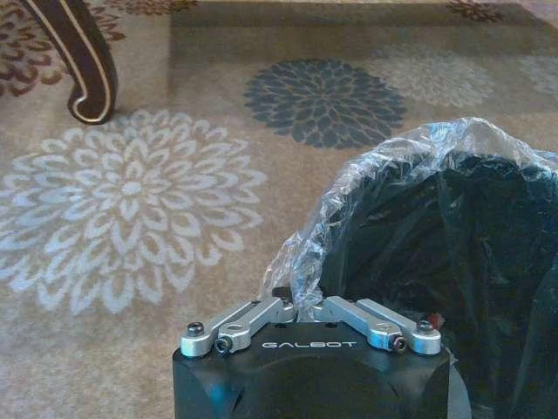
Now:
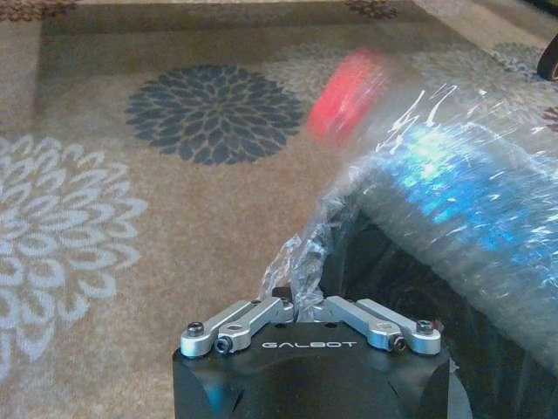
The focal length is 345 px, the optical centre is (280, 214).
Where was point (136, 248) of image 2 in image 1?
[258, 212]
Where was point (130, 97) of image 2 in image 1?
[246, 83]
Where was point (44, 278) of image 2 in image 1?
[184, 228]
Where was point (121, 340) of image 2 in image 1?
[249, 288]
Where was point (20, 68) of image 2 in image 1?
[155, 54]
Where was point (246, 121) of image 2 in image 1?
[352, 112]
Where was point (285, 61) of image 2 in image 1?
[387, 59]
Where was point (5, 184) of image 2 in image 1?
[149, 148]
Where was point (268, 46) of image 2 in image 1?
[370, 44]
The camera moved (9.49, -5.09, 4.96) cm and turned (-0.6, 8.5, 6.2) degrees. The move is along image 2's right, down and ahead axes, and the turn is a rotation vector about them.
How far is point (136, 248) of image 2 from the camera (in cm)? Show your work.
In image 1: (258, 212)
Lens distortion: small
With the camera's turn undone = (258, 212) rotated by (0.6, -8.5, -6.2) degrees = (206, 214)
Shift in x = 206 - 136 = 70 px
Pixels from centre = 206 - 280 = -74 px
Depth = (focal length * move right - pixels from centre * move ahead) / shift = (345 * 9.49 - (-74) * 4.96) / 70 = (3274.05 - (-367.04)) / 70 = 3641.09 / 70 = 52.0 cm
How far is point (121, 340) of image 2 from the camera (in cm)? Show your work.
In image 1: (249, 288)
Lens distortion: small
With the camera's turn undone = (249, 288) rotated by (0.6, -8.5, -6.2) degrees = (205, 292)
Shift in x = 205 - 121 = 84 px
Pixels from centre = 205 - 280 = -75 px
Depth = (focal length * move right - pixels from centre * move ahead) / shift = (345 * 9.49 - (-75) * 4.96) / 84 = (3274.05 - (-372)) / 84 = 3646.05 / 84 = 43.4 cm
